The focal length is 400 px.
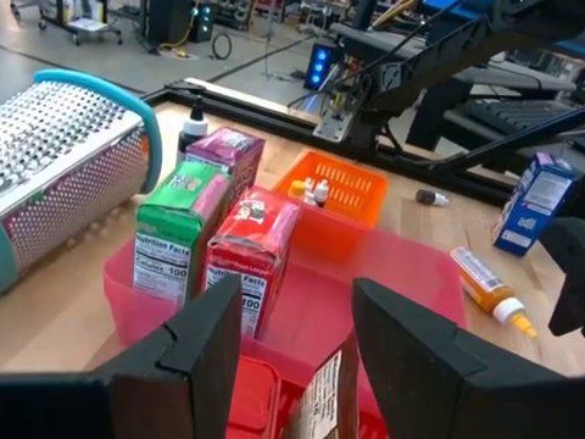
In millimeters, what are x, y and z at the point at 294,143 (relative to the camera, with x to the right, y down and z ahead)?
(2, -133, 696)

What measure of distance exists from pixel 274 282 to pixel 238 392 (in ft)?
0.241

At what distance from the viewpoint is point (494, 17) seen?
0.424 m

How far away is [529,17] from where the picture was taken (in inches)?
15.64

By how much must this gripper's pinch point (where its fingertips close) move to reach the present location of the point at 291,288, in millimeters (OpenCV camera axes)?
(-3, 46, 273)

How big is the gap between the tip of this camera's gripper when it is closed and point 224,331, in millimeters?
34

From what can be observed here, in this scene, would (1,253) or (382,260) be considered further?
(382,260)

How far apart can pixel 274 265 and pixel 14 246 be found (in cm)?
20.1

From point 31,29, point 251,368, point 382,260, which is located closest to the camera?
point 251,368

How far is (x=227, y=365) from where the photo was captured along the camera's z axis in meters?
0.083

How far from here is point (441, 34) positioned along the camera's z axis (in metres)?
1.107

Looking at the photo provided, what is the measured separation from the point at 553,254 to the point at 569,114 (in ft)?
1.392

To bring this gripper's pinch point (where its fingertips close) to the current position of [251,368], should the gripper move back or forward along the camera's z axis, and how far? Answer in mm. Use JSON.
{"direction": "forward", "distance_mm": 87}

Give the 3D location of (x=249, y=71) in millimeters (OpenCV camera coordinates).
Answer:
(-482, -1625, 4325)

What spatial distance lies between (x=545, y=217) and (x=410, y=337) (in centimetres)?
53.6

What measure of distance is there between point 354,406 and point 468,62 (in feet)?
1.549

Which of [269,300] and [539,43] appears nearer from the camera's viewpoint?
[269,300]

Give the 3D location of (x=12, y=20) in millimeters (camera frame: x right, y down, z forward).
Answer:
(-2966, -2116, 3948)

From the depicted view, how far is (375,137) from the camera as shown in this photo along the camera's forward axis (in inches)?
27.54

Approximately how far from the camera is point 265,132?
2.325 ft

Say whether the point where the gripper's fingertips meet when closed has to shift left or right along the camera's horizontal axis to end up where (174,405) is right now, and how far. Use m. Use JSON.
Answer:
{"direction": "left", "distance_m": 0.017}

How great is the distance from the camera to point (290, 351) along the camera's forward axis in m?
0.318

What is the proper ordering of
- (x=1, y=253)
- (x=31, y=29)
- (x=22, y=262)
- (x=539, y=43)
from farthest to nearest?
(x=31, y=29) > (x=539, y=43) > (x=22, y=262) > (x=1, y=253)

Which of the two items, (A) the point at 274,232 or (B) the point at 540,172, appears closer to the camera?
(A) the point at 274,232

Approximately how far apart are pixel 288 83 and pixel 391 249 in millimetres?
4131

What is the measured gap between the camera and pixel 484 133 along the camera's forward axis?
841mm

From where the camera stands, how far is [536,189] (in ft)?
1.686
